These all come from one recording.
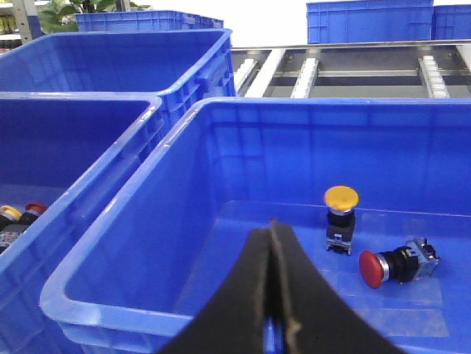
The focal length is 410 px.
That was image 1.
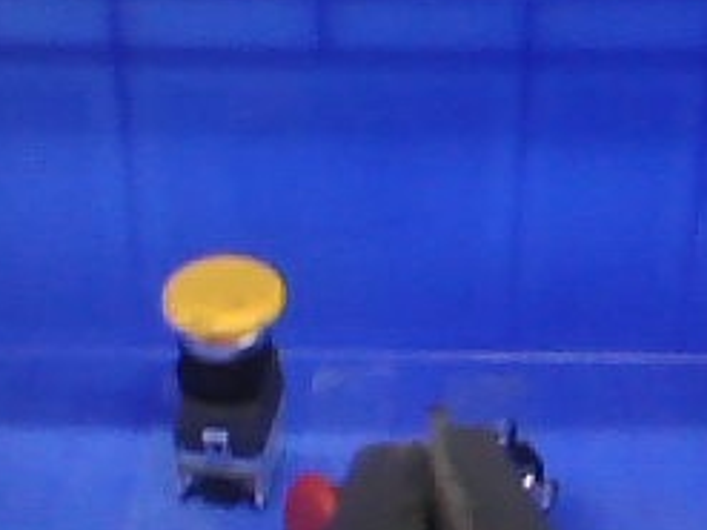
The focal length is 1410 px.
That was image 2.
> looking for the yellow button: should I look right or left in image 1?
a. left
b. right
b. right
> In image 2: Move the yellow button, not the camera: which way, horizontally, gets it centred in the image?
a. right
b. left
a. right
